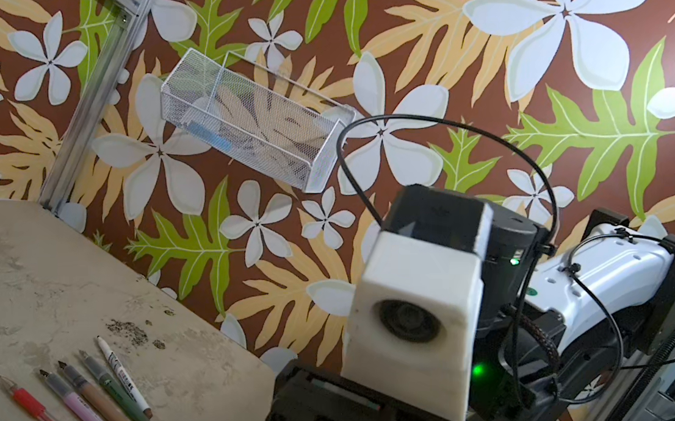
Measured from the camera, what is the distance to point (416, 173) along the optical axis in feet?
2.29

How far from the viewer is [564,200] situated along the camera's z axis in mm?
672

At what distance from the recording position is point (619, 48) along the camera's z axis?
66.2 cm

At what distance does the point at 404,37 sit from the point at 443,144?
0.17m

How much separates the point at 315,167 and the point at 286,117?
0.16 m

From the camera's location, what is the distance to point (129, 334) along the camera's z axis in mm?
523

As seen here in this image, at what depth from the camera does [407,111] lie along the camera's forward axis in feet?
2.29

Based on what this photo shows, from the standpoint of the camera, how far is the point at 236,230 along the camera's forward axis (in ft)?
2.44

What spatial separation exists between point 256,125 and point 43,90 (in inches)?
13.99

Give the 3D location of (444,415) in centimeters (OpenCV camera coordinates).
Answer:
(4.1, 7.4, 15.5)

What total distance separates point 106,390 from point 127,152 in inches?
19.23

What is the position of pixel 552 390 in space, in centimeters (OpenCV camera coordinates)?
(14.4, 11.5, 28.0)

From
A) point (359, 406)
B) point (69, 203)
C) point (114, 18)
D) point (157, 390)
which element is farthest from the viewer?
point (69, 203)

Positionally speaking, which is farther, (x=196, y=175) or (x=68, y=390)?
(x=196, y=175)

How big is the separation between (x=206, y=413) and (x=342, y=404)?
39.2cm

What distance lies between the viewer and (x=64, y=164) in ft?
2.48

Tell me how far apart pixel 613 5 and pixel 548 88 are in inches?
5.35

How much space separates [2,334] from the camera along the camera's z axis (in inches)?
15.72

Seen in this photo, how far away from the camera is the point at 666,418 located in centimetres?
63.5

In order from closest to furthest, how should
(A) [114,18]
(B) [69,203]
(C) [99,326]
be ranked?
(C) [99,326], (A) [114,18], (B) [69,203]

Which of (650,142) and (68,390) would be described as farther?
(650,142)

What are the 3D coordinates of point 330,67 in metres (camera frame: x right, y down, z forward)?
(-0.015, -0.223, 0.716)

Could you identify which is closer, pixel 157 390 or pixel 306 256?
pixel 157 390
